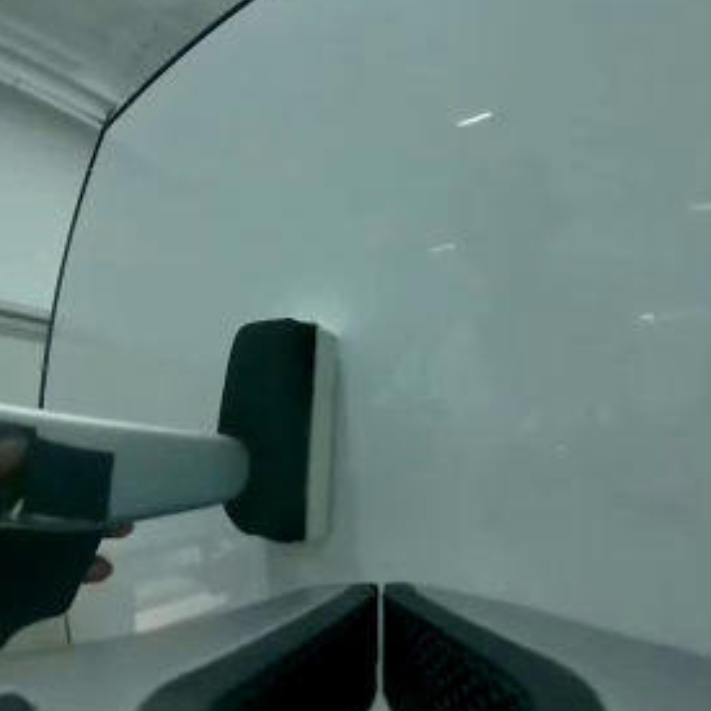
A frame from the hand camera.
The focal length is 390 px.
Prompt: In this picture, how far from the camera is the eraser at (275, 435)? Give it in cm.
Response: 17.5 cm

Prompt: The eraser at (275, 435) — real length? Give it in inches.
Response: 4.1 in

